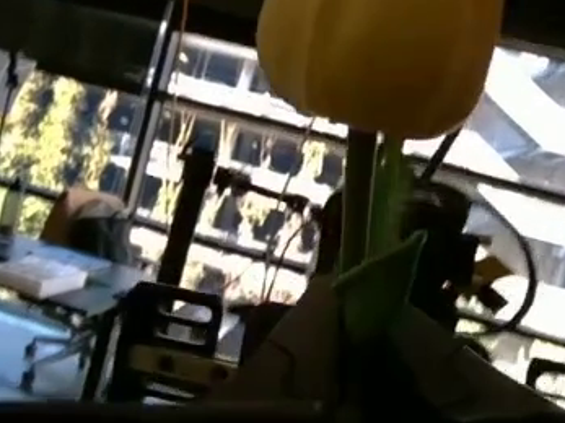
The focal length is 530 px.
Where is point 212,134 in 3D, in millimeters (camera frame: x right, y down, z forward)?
(-460, -509, 3484)

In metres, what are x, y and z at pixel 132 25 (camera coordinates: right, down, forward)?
(-0.971, -1.209, 3.419)

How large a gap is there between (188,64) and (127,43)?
1.338 feet

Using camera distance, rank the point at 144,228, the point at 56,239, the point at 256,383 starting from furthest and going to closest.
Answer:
the point at 144,228, the point at 56,239, the point at 256,383

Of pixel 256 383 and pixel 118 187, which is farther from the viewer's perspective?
pixel 118 187

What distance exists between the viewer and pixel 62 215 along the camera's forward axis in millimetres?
3161

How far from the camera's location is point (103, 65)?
346.2 cm

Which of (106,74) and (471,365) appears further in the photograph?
(106,74)

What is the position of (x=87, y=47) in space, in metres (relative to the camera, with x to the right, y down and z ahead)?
(-1.282, -1.075, 3.463)

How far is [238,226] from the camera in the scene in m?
3.447

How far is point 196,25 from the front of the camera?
3425 millimetres

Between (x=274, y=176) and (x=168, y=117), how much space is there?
0.804m

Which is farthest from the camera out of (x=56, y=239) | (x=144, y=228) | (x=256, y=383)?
(x=144, y=228)

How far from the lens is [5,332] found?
3464 mm

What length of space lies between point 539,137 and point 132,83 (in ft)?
8.538

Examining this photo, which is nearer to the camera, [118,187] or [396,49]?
[396,49]

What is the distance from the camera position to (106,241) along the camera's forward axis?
3.138 meters

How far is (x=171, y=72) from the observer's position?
11.437 ft

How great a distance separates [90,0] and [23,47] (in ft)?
1.806

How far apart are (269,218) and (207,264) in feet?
1.660

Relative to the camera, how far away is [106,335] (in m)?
2.169

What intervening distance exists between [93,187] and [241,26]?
4.749 feet

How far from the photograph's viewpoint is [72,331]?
10.804 ft
